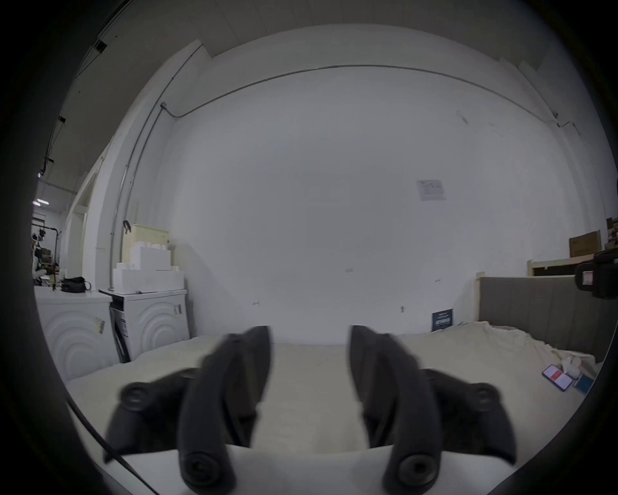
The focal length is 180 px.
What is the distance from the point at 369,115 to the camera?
1.226m

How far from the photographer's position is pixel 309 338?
110.9 cm

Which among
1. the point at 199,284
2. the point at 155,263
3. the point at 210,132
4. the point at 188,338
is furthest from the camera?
the point at 210,132

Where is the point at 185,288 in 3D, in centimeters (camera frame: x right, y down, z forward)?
(-107.7, 35.5, 133.3)

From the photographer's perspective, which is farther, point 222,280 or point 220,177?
point 220,177

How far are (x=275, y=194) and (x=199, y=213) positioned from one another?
0.724 metres

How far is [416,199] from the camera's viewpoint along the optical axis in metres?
1.093

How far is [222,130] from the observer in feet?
4.889

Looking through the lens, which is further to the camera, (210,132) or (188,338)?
(210,132)

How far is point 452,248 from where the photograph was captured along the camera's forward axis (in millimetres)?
1010

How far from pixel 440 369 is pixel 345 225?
3.166ft

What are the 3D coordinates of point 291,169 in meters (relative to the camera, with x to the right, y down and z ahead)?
(-0.137, -0.587, 1.281)

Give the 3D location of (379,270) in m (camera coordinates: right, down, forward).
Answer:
(0.437, 0.139, 1.092)

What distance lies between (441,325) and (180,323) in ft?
6.144

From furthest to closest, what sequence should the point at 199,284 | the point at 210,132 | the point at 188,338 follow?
the point at 210,132 > the point at 199,284 > the point at 188,338

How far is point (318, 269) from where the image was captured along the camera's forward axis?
115.9 centimetres

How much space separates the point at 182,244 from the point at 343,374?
62.99 inches

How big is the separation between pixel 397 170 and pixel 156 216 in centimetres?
234.9

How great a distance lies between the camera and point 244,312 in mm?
1210

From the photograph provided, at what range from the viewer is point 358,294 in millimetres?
1096

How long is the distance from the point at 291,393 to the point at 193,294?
3.966 feet

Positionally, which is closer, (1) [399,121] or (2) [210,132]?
(1) [399,121]

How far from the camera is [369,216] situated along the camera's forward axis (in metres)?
1.141
